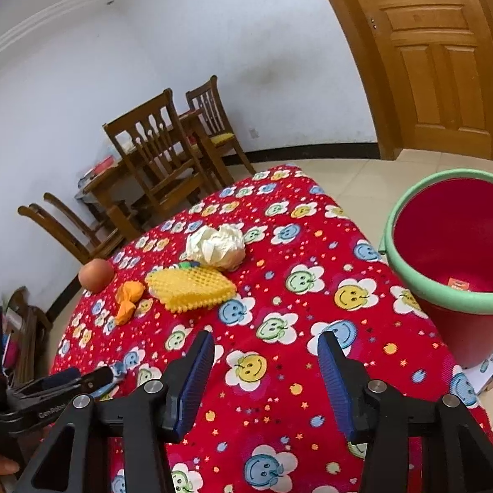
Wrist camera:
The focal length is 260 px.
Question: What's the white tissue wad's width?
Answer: 43 mm

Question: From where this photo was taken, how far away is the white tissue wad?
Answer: 275 mm

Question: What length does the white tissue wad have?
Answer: 67 mm

